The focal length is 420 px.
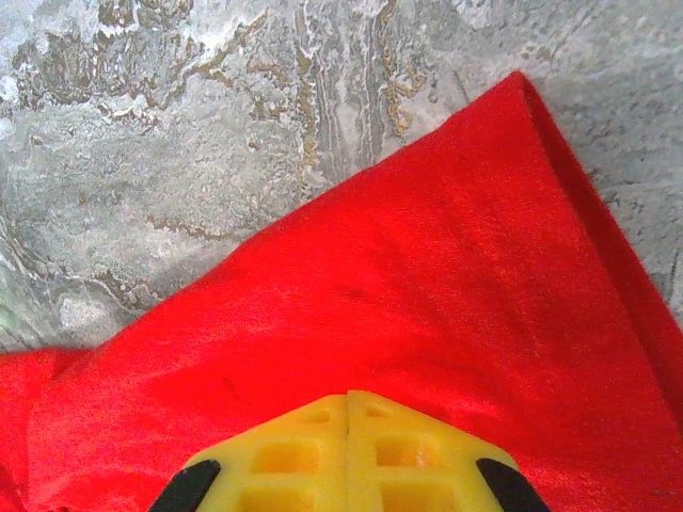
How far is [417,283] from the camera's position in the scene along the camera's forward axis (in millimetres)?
103

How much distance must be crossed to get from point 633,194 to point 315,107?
0.080 metres

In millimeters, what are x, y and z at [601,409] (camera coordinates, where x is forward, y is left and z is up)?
(90, -57, -33)

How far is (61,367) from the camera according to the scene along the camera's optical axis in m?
0.217

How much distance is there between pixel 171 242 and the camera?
162mm

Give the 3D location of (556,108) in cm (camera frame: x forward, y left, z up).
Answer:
(8.7, -4.5, 3.1)

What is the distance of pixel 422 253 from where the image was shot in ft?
0.330

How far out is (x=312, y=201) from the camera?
0.121 m

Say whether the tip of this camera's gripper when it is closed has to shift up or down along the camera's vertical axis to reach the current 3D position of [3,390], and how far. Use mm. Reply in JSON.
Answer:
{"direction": "down", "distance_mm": 43}

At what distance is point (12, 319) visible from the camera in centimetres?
25.7

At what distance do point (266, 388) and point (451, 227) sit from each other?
0.084 metres

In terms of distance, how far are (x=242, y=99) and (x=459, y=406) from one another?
0.108m

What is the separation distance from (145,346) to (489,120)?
0.142 m

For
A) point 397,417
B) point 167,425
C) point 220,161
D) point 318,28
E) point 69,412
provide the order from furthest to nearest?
point 69,412 > point 167,425 > point 220,161 > point 318,28 > point 397,417

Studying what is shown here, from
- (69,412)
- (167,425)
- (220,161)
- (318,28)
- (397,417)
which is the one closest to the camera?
(397,417)

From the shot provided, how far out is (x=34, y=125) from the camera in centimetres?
18.9

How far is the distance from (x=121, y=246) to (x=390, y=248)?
0.132 meters

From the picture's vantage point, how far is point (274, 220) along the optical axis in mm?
133

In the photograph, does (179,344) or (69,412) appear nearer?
(179,344)

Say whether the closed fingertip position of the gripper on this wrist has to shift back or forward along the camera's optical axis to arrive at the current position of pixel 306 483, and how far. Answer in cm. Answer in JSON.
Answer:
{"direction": "back", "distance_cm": 3.5}

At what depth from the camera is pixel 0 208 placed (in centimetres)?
22.6

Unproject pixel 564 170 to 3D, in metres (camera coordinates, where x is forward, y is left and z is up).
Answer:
(0.085, -0.046, 0.018)

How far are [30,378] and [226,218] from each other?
0.578ft

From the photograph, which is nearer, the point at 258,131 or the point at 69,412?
the point at 258,131

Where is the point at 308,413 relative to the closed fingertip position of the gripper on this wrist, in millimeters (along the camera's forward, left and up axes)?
(-13, 8, 5)

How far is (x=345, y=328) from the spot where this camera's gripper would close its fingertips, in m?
0.028

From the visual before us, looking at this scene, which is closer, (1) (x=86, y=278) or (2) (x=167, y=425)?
(2) (x=167, y=425)
